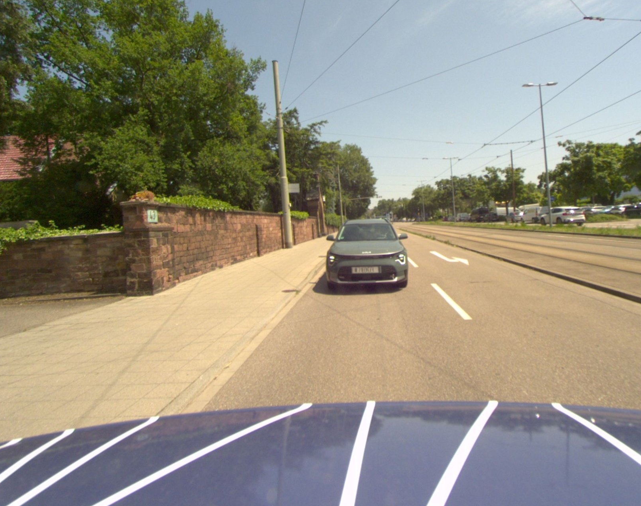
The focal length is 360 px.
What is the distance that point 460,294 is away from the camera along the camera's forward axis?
7.45 meters

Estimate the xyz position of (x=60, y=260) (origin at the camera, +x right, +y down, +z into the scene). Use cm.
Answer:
(-579, 11, 926)

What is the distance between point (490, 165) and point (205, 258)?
57.5 m

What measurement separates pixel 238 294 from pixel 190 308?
49.0 inches

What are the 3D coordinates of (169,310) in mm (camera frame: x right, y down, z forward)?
(-2880, 1093, 7760)

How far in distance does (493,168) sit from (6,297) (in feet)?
205

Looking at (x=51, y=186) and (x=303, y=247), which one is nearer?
(x=303, y=247)

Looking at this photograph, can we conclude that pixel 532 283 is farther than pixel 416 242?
No

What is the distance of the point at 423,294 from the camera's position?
25.3ft

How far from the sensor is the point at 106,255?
9.09 metres

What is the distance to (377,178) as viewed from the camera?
70436 mm

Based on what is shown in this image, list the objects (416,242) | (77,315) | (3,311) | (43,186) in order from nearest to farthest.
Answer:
1. (77,315)
2. (3,311)
3. (416,242)
4. (43,186)

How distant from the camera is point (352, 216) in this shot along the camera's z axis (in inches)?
2969

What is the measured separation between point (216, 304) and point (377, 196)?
6014cm

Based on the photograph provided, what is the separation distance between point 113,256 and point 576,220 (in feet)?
92.1

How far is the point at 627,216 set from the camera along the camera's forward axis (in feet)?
106

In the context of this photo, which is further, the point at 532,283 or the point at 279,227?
the point at 279,227

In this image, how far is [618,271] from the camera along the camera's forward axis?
8.25m

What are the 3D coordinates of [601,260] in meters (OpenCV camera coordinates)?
(8.55, 0.27, 9.88)

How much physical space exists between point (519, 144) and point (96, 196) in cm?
3366

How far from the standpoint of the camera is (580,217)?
78.7 feet

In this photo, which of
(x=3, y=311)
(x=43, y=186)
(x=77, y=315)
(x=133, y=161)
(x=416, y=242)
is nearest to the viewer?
(x=77, y=315)

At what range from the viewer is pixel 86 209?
32.3m
